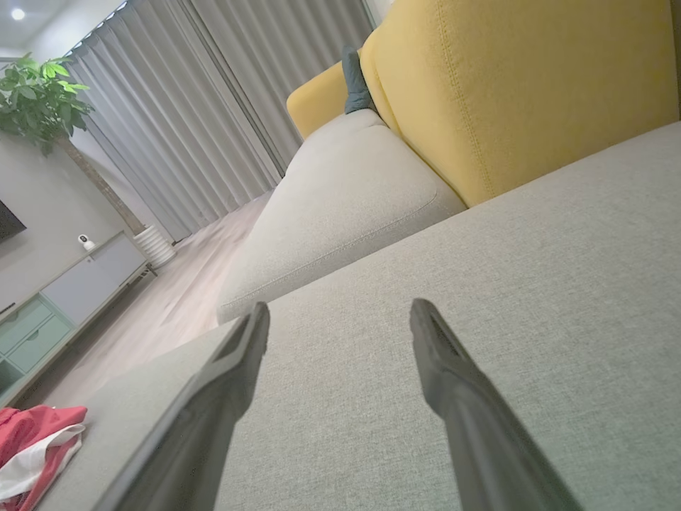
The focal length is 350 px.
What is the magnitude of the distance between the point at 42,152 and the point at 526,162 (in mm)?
3854

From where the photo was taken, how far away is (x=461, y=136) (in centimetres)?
55.6

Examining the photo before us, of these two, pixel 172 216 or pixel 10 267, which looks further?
pixel 172 216

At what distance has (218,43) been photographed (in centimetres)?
341.3

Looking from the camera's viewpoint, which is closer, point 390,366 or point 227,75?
point 390,366

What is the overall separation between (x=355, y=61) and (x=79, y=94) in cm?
290.4

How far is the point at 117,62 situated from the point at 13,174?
5.043 feet

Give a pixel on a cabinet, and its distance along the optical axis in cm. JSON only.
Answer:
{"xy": [21, 333], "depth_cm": 191.6}

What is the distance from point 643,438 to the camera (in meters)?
0.159

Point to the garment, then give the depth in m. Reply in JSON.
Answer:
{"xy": [1, 455], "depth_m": 0.379}

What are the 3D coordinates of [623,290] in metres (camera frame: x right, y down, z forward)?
(0.189, 0.023, 0.230)

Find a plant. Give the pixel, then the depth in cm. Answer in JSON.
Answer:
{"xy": [35, 99], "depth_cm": 275.5}

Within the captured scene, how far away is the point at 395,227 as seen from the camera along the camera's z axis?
641mm

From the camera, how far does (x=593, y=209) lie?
31.9 centimetres

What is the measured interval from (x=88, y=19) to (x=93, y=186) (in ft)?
5.043

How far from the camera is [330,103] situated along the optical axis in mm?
2708

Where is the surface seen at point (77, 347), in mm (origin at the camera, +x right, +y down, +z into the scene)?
(-1975, 686, 2501)

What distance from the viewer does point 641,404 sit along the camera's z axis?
0.562ft

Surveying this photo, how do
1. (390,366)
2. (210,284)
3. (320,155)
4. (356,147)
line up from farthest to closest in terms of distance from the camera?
(210,284) → (320,155) → (356,147) → (390,366)

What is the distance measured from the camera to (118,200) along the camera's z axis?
10.826 ft
